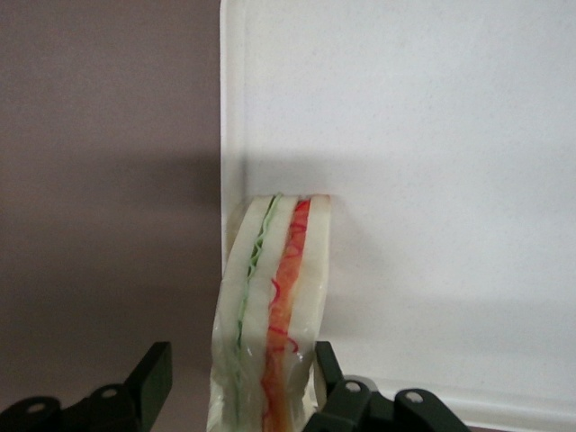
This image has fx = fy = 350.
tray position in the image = (x=432, y=135)
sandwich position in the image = (x=271, y=315)
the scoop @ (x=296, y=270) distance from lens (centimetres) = Not in frame.
